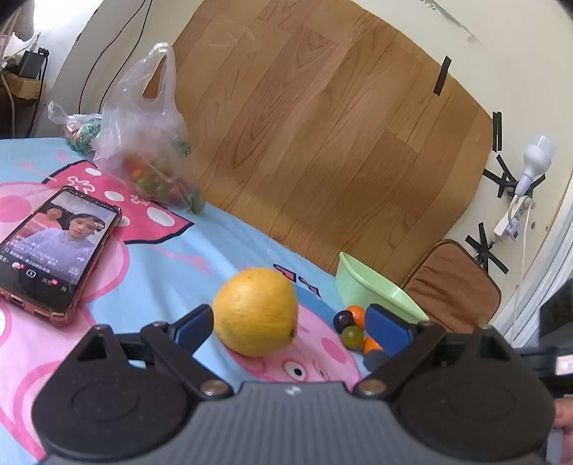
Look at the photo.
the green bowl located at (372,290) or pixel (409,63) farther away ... Pixel (409,63).
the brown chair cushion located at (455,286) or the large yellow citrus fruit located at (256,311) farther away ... The brown chair cushion.
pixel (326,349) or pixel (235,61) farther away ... Pixel (235,61).
